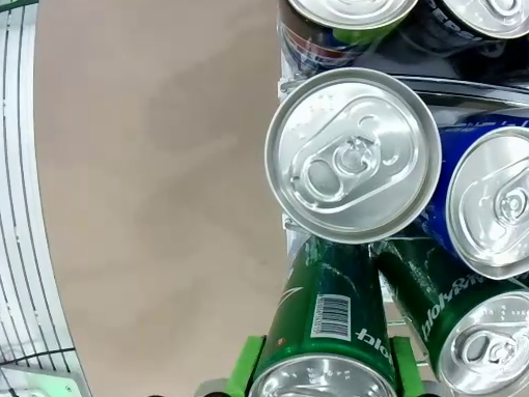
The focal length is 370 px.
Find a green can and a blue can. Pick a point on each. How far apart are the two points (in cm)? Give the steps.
Green can: at (326, 357), depth ≈ 10.1 cm
Blue can: at (502, 196), depth ≈ 11.0 cm
Difference in the image plane ≈ 7.4 cm
Depth difference = 11.0 − 10.1 = 0.9 cm
Total distance = √(difference in the image plane² + depth difference²) = √(7.4² + 0.9²) = 7.5 cm
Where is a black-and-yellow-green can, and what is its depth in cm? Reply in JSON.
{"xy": [340, 21], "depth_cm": 10.7}
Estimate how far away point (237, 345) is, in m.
0.28
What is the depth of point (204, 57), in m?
0.22
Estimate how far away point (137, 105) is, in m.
0.23
